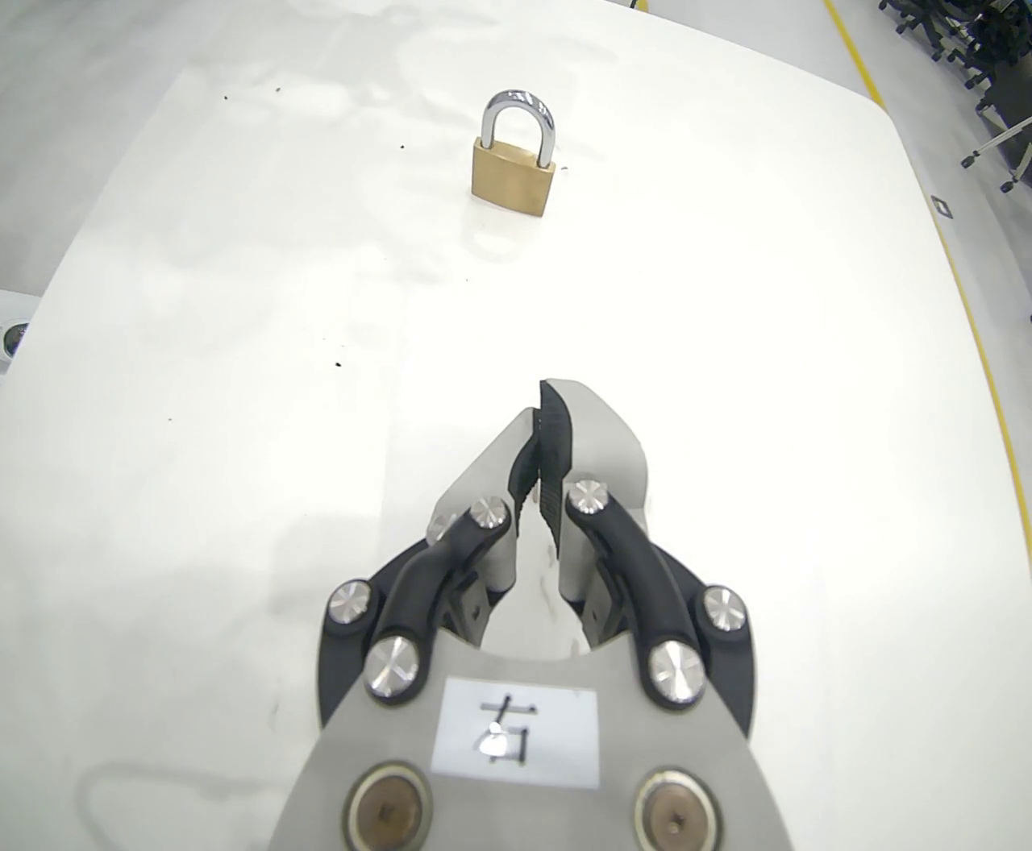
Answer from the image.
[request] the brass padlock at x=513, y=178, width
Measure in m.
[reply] 0.042 m.
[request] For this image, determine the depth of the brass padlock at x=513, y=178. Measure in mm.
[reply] 215 mm.
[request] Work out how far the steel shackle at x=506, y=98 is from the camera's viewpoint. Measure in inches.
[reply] 7.6 in.
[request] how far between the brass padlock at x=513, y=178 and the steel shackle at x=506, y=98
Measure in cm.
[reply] 3.7 cm.
